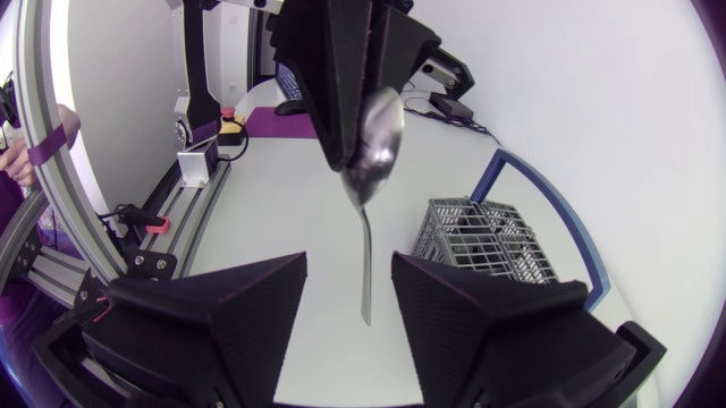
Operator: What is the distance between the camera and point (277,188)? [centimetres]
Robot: 49.0 cm.
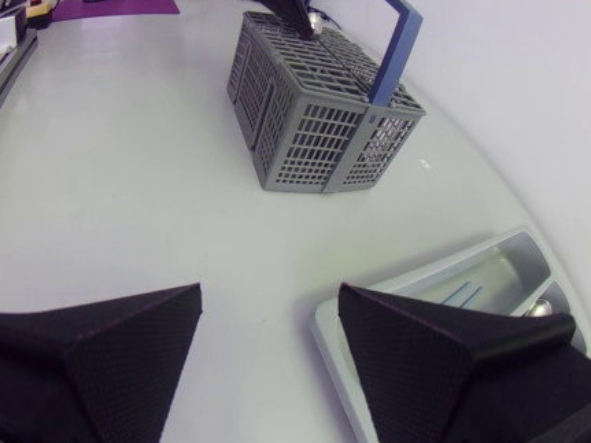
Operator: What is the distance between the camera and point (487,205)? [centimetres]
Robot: 46.7 cm.
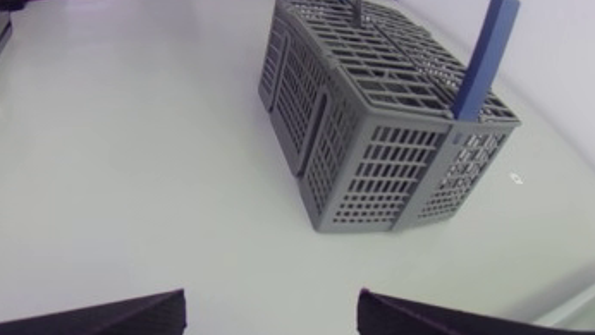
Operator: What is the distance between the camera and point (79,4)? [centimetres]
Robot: 56.7 cm.
